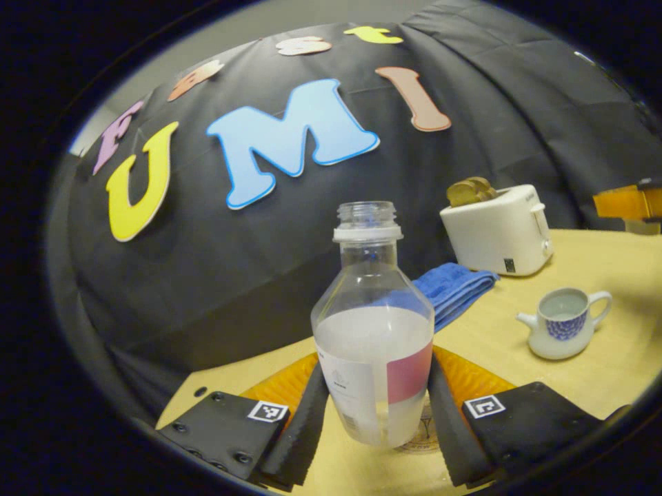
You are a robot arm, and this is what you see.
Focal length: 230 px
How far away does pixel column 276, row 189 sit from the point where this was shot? Pixel column 276, row 189 sits about 42.3 centimetres away.
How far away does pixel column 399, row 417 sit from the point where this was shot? Pixel column 399, row 417 sits about 8.4 centimetres away.
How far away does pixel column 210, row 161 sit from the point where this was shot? Pixel column 210, row 161 sits about 41.7 centimetres away.
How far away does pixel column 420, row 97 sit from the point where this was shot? Pixel column 420, row 97 sits about 40.2 centimetres away.
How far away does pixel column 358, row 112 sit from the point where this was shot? Pixel column 358, row 112 sits about 41.1 centimetres away.
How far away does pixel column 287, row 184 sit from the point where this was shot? Pixel column 287, row 184 sits about 42.3 centimetres away.
